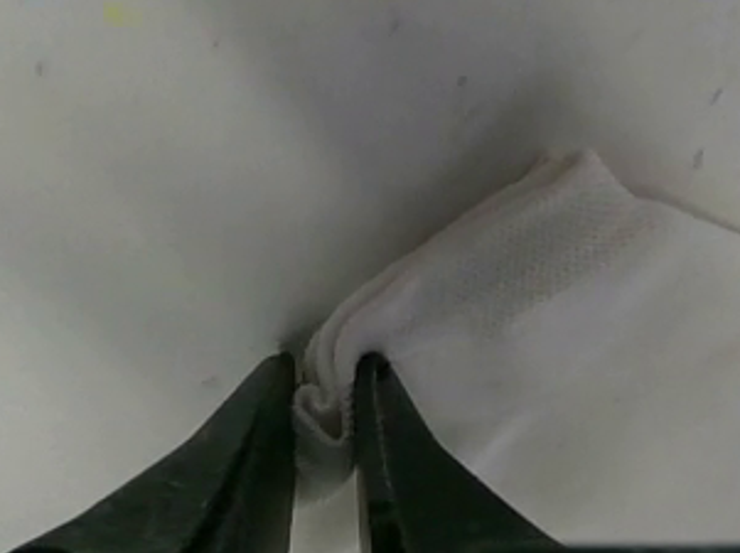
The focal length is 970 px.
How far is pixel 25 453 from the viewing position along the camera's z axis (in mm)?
162

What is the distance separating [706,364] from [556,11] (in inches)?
2.82

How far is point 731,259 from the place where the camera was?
14.2 centimetres

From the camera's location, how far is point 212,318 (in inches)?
5.64

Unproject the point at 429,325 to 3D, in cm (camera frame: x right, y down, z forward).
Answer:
(0.9, 0.7, 14.3)

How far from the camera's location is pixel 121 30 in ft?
0.361

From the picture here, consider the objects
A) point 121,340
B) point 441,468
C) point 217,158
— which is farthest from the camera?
point 121,340

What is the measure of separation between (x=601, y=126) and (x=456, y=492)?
0.056 meters

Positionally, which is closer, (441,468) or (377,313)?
(441,468)

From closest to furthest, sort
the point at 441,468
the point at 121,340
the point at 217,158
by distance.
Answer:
1. the point at 441,468
2. the point at 217,158
3. the point at 121,340

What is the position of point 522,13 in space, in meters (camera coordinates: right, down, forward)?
(0.018, -0.031, 0.113)

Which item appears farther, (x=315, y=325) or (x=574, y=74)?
(x=315, y=325)

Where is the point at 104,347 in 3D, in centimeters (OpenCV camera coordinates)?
(-4.0, 1.1, 14.6)

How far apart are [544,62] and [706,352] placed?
6.3cm

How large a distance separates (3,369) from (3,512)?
0.130 ft

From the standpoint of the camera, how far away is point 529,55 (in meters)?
0.117

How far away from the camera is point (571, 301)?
14.0cm

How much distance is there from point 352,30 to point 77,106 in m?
0.035

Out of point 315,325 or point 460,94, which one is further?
point 315,325

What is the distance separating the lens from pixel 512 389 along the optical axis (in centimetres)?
15.5

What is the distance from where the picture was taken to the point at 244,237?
13.3 centimetres

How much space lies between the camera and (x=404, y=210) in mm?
132

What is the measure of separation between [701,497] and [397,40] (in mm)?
115
